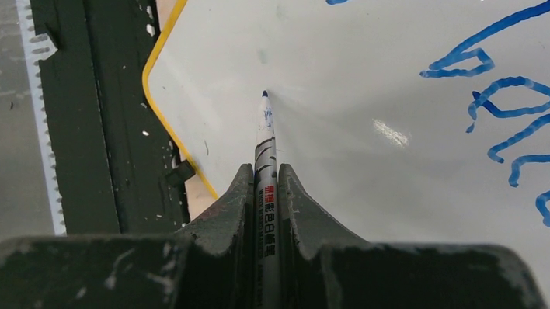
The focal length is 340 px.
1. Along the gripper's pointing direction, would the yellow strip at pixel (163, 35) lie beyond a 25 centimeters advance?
no
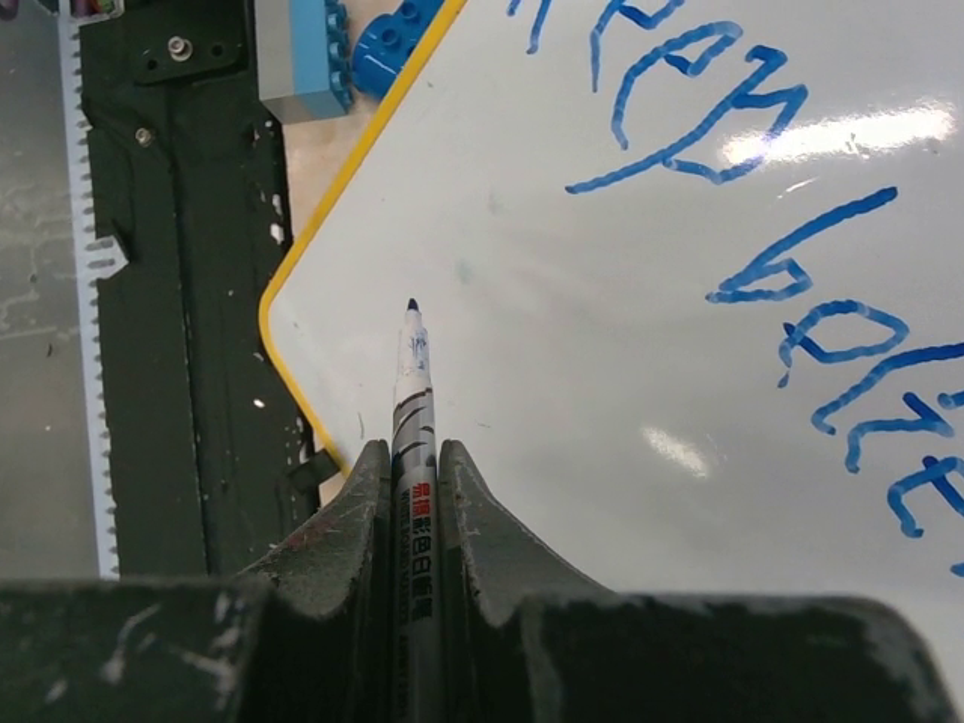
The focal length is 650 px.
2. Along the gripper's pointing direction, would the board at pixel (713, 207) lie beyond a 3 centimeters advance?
yes
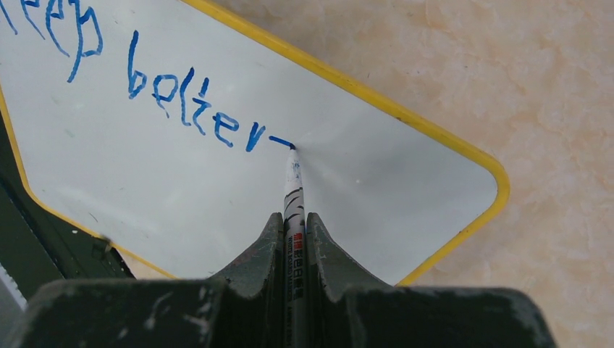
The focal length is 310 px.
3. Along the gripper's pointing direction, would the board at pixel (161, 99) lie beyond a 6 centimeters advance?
yes
